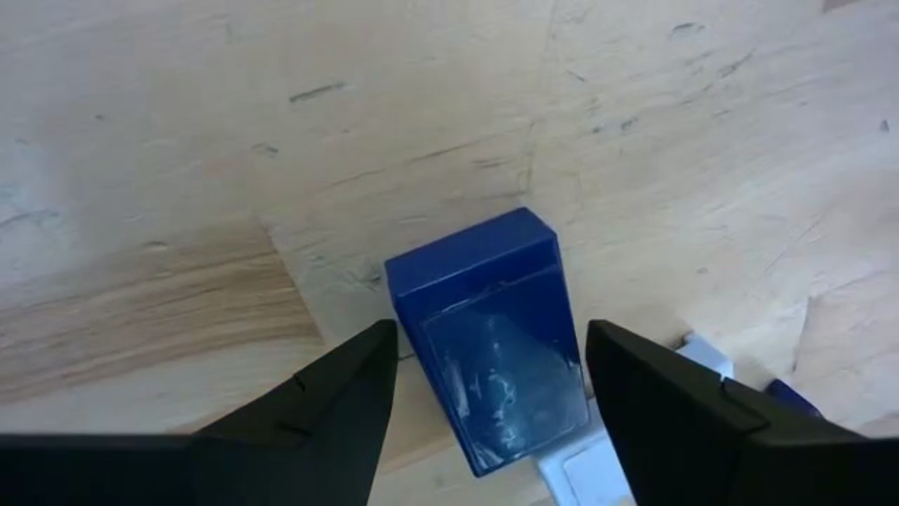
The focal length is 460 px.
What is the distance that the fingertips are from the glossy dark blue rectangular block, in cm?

1.6

